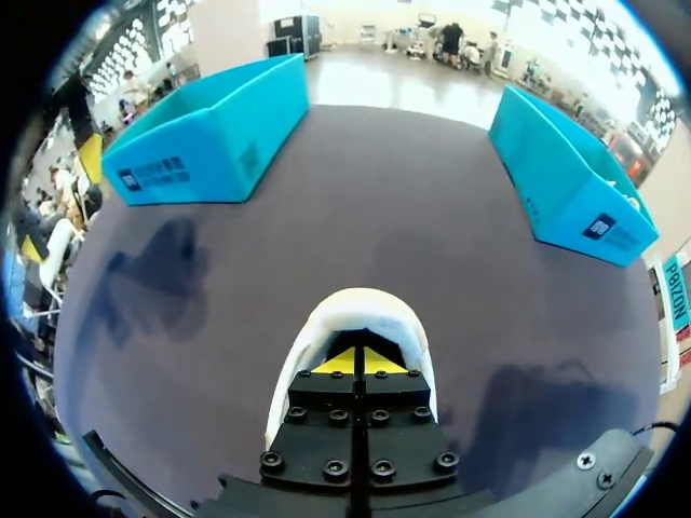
Prompt: Camera distance of point (x=434, y=267)?
(A) 373 millimeters
(B) 231 millimeters
(C) 600 millimeters
(D) 967 millimeters
Response: (B) 231 millimeters

Prompt: How far off is point (x=429, y=154) from whoever took this picture?
(A) 625 millimeters
(B) 330 millimeters
Response: (B) 330 millimeters

Prompt: Find the depth of point (x=427, y=317).
(A) 98 millimeters
(B) 205 millimeters
Response: (B) 205 millimeters

Prompt: how far is it point (x=434, y=267) to point (x=447, y=312)
(A) 27 millimeters
(B) 50 millimeters
Response: (B) 50 millimeters

Prompt: Under 300 millimeters from the camera, point (x=532, y=319)?
(A) No
(B) Yes
Response: (B) Yes

Prompt: From point (x=532, y=319), how far is point (x=429, y=154)?
(A) 1045 millimeters
(B) 549 millimeters
(C) 289 millimeters
Response: (C) 289 millimeters

Prompt: How far back from the lens is point (x=447, y=312)?
(A) 115 millimeters
(B) 208 millimeters
Response: (B) 208 millimeters

Prompt: Estimate the distance between the camera and point (x=436, y=299).
(A) 133 millimeters
(B) 345 millimeters
(C) 214 millimeters
Response: (C) 214 millimeters

